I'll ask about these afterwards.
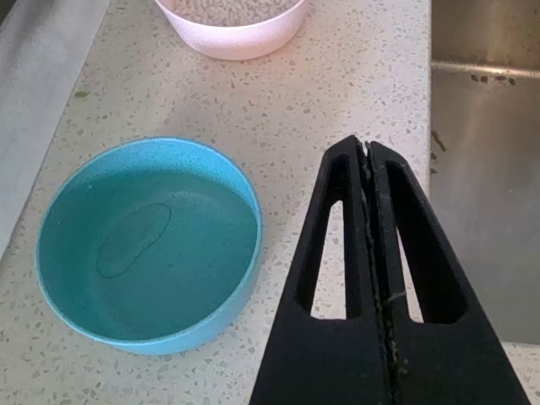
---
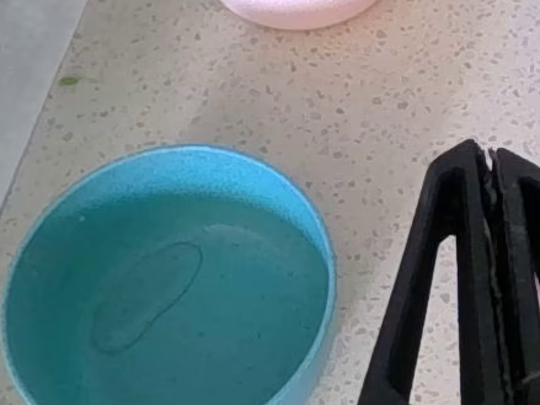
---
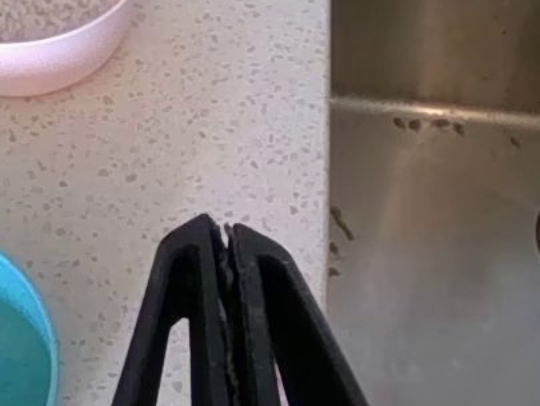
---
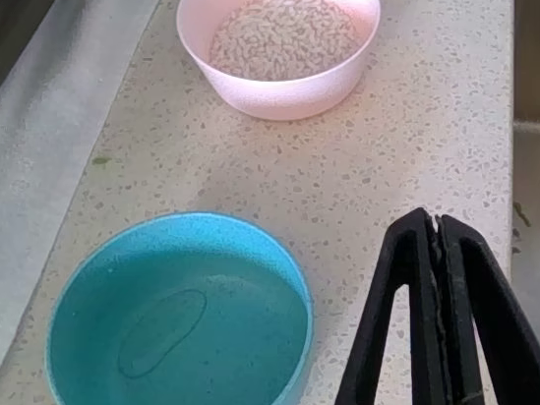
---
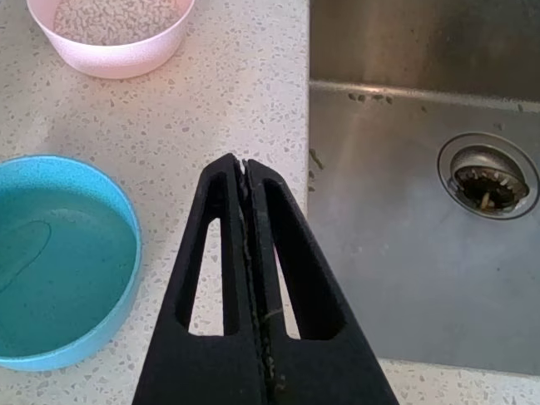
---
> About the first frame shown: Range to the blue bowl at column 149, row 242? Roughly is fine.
34cm or so.
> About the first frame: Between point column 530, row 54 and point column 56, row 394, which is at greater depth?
Point column 530, row 54 is the more distant one.
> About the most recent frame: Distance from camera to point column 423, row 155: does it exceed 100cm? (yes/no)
no
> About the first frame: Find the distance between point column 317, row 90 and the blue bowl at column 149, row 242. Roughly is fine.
Just about 16cm.
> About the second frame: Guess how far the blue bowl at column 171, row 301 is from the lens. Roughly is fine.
About 34cm from the camera.
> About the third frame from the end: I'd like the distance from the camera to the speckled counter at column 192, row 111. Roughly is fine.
41cm from the camera.
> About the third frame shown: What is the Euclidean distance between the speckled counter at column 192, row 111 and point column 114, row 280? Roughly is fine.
That's roughly 10cm.
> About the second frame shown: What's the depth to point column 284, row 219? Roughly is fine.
33cm, roughly.
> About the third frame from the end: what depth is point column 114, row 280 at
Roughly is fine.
Its depth is about 35cm.
